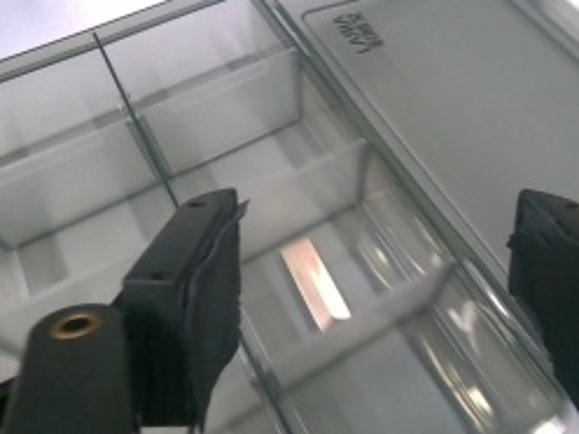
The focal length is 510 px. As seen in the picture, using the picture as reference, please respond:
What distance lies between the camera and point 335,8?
0.251m

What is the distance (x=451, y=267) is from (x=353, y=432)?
6.2 cm

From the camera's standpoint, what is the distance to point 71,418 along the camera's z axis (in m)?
0.053

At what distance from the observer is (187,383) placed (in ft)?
0.239

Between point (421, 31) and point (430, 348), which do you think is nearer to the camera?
point (430, 348)

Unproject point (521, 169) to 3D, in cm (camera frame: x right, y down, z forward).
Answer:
(9.6, -2.0, 20.2)

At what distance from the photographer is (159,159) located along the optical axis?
0.198 m

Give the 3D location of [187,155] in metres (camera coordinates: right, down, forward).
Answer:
(-0.040, -0.025, 0.205)

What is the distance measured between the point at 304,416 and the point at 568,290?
0.353 ft

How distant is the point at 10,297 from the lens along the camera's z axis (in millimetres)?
193

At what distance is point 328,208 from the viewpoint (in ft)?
0.626

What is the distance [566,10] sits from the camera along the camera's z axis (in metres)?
0.242

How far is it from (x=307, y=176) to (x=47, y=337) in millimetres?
109

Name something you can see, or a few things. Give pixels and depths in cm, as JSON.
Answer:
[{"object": "lid", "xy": [526, 124], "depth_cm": 21.2}]

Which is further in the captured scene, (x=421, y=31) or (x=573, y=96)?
(x=421, y=31)

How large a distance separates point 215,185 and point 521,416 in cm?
13.9

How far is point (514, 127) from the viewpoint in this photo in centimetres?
21.2

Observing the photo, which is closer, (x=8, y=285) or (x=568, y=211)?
(x=568, y=211)
